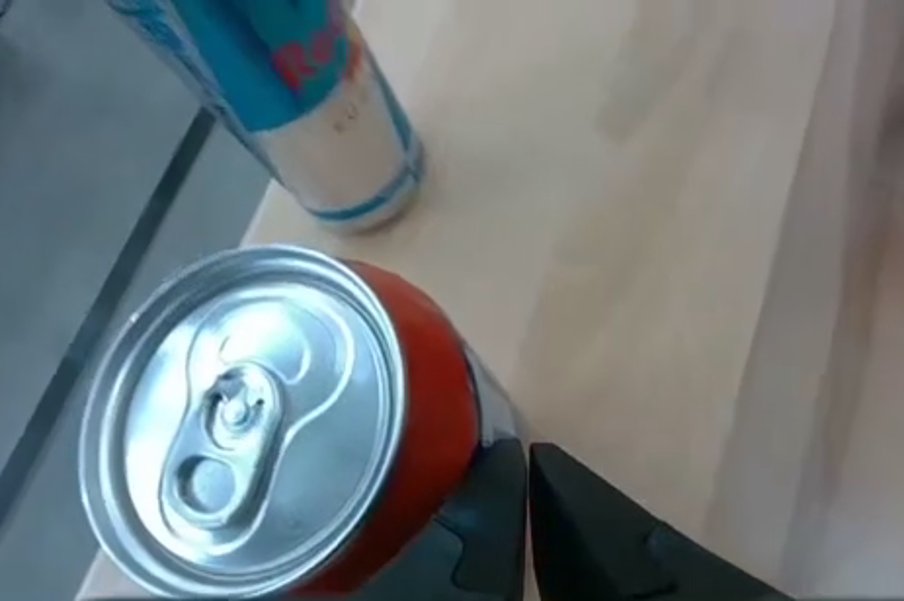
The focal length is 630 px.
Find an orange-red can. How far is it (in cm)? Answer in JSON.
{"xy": [295, 410], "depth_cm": 9.4}
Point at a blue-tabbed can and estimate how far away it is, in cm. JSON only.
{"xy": [270, 57], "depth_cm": 16.7}
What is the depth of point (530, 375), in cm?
21.2
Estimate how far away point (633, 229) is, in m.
0.219
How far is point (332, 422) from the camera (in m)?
0.092
